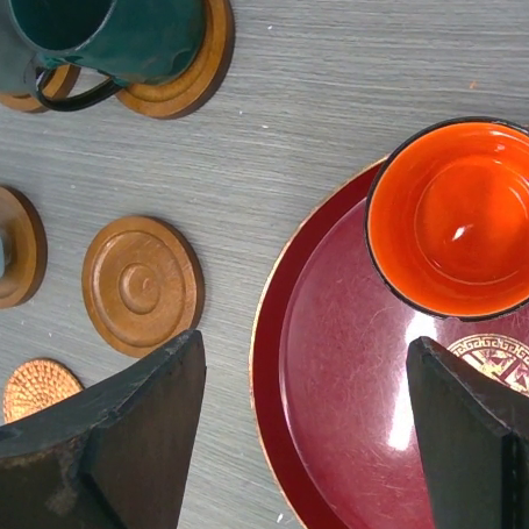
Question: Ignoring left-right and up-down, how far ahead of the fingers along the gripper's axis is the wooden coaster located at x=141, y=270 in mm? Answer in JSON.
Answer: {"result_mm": 173}

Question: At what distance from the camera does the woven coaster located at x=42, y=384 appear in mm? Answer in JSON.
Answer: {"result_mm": 440}

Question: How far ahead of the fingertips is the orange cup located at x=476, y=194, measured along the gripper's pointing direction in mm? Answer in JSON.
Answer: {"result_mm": 142}

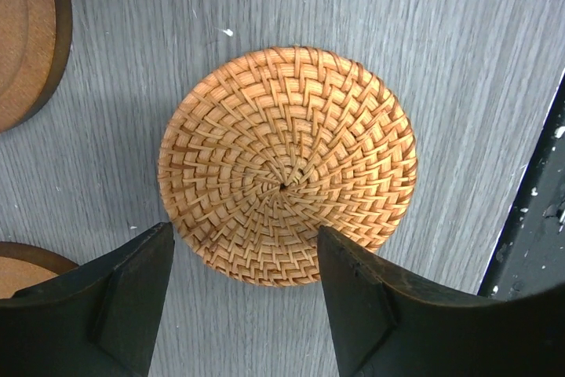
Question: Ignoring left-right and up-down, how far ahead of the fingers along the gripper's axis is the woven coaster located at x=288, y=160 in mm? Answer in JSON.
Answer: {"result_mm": 15}

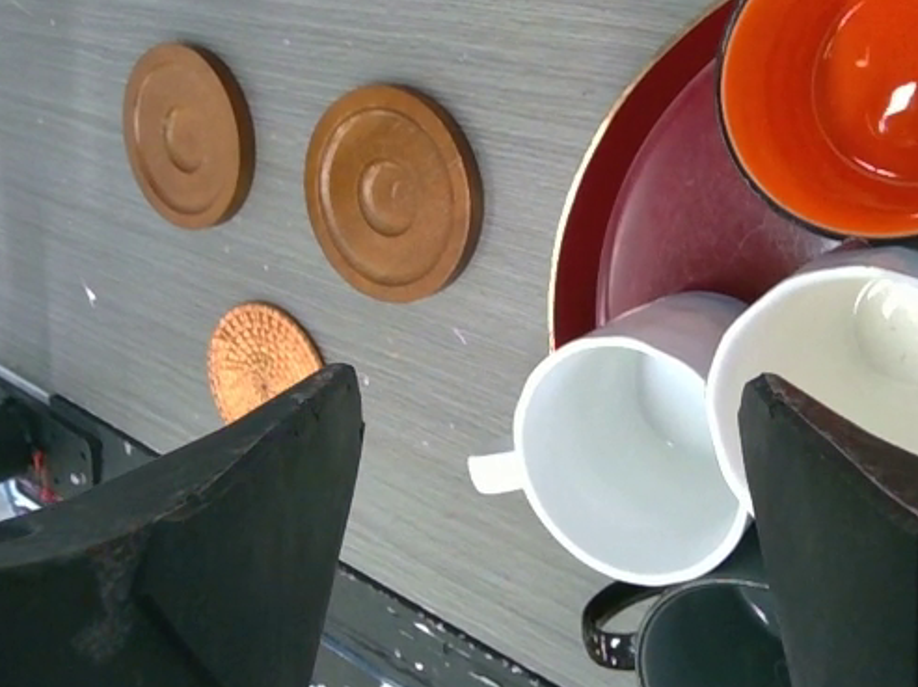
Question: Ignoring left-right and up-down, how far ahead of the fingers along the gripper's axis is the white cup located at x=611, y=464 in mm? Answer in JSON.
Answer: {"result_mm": 66}

